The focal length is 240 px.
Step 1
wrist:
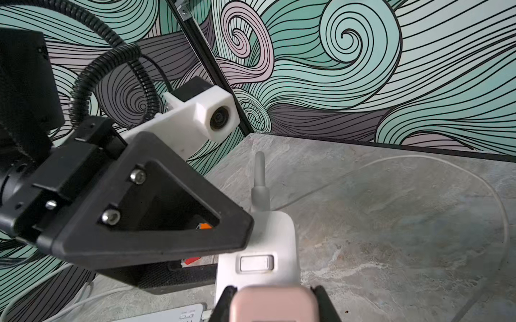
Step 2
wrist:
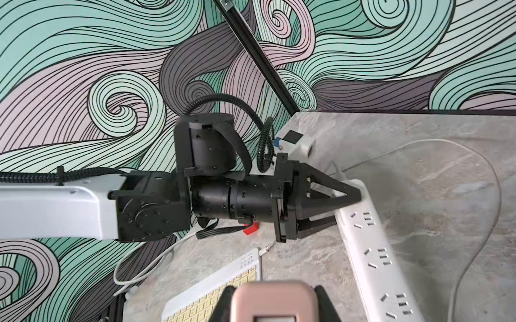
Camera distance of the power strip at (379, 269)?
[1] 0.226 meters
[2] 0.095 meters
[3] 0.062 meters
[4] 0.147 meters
1
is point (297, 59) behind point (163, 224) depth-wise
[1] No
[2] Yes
2
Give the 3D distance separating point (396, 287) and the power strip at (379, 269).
0.020 meters
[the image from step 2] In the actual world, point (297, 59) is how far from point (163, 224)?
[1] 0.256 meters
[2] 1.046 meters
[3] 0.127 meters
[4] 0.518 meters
4
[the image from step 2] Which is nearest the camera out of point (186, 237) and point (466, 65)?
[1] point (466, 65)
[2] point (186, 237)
1
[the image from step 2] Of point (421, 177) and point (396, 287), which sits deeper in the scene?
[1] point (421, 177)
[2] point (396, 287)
1
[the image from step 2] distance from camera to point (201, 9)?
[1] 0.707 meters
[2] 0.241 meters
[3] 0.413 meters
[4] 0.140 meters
1
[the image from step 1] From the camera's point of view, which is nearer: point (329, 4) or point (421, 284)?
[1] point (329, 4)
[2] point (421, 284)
2
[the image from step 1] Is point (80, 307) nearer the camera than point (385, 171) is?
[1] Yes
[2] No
2
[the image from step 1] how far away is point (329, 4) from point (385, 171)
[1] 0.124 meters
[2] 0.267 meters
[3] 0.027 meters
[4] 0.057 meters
2
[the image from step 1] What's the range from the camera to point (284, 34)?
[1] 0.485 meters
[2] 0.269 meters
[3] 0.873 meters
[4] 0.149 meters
1
